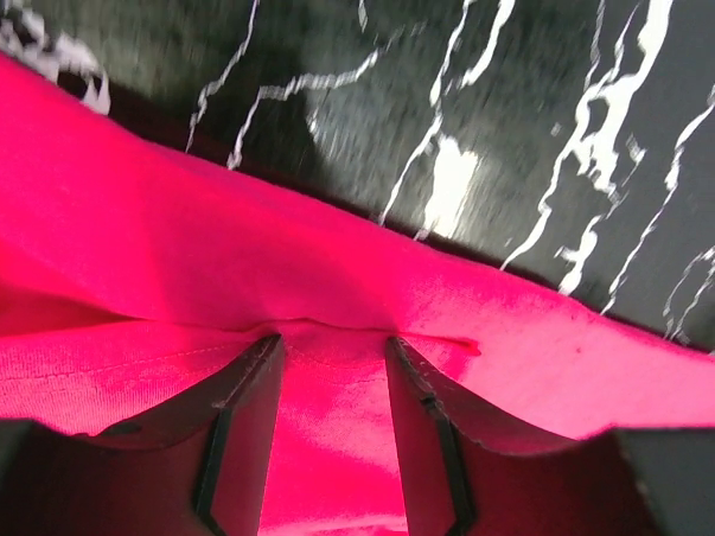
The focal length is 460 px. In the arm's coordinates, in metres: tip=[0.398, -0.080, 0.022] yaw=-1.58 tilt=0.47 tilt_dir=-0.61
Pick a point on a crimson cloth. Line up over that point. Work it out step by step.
Crimson cloth: at (123, 263)
Going straight down, the gripper lands at: (326, 337)
Gap right in the picture ≈ -0.057 m
Gap up in the picture ≈ 0.033 m
Picture right, in the arm's axes = (cos(yaw), sin(yaw)) = (cos(-1.58), sin(-1.58)) = (-0.009, -1.000)
Picture up, in the arm's axes = (-sin(yaw), cos(yaw)) = (1.000, -0.009)
Move = gap right × picture right + gap up × picture up = -0.057 × (-0.009, -1.000) + 0.033 × (1.000, -0.009) = (0.034, 0.057) m
Target = tip + move = (0.398, -0.080) + (0.034, 0.057) = (0.432, -0.023) m
Length of the move = √(0.034² + 0.057²) = 0.066 m
Lined up already (within 0.02 m)? 0.066 ≥ 0.02, so no
